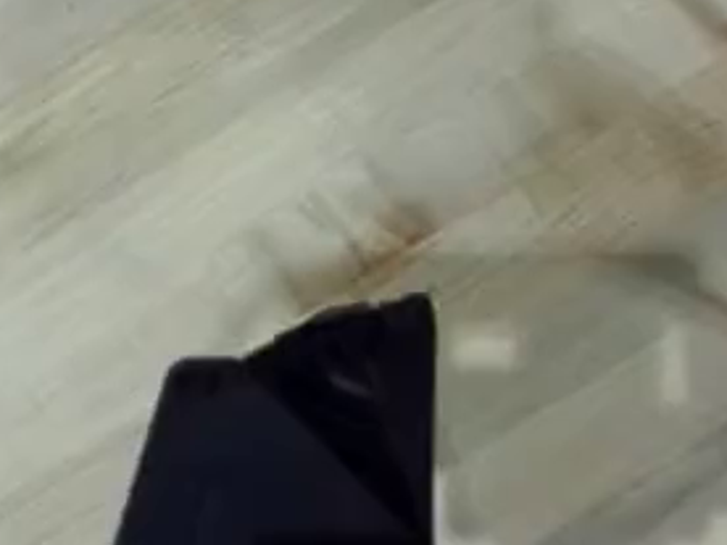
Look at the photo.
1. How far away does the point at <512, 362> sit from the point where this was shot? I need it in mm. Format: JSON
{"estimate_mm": 419}
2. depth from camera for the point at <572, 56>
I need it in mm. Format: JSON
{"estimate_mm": 427}
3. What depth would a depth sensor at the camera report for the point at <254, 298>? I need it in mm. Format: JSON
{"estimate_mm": 433}
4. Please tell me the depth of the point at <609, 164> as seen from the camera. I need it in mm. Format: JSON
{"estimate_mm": 421}
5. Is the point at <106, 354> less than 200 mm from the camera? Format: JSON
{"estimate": false}
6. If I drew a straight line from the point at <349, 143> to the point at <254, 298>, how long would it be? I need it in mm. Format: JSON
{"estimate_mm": 82}
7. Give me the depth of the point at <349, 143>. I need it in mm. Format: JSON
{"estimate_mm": 434}
